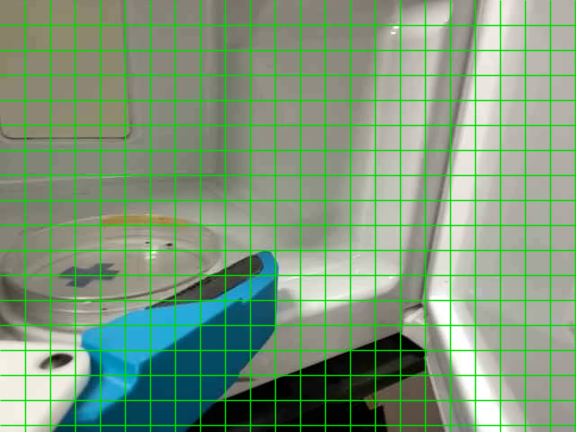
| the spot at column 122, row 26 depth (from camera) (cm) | 34 |
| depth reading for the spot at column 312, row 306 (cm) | 20 |
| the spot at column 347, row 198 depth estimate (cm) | 25 |
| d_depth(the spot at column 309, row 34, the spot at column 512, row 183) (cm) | 11 |
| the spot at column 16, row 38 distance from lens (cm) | 31 |
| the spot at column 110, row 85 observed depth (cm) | 35 |
